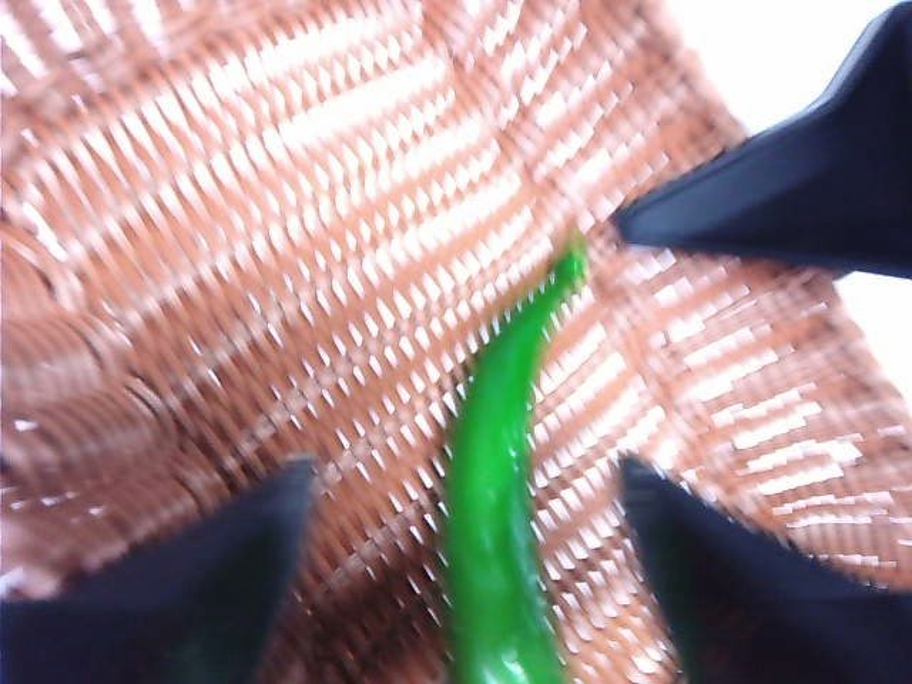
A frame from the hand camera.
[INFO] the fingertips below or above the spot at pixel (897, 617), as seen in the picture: above
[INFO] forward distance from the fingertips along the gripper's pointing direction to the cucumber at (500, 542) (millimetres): 9
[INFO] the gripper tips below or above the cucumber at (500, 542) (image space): above
